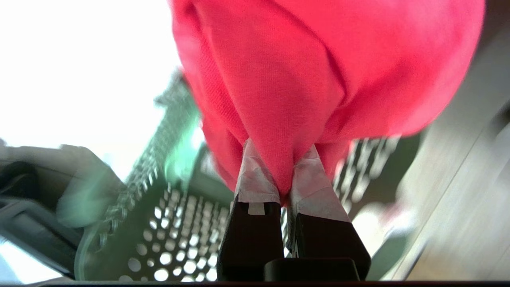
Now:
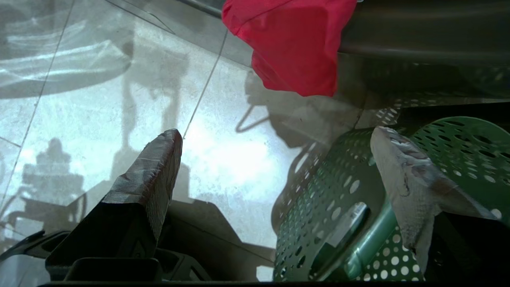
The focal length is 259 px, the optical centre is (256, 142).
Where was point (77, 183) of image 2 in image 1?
out of view
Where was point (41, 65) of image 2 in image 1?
out of view
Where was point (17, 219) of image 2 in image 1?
out of view
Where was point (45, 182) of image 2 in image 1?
out of view
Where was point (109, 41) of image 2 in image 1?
out of view
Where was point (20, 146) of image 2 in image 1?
out of view
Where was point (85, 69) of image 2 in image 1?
out of view
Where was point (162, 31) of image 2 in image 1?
out of view
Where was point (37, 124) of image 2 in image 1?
out of view
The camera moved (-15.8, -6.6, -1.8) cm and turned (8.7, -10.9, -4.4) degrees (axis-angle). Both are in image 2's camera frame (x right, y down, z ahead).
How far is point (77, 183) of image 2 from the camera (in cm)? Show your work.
Match in image 1: out of view, so can't triangulate
Estimated depth ~ 59.8 cm
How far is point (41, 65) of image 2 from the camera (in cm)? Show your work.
Match in image 1: out of view, so can't triangulate
Estimated depth ~ 57.0 cm
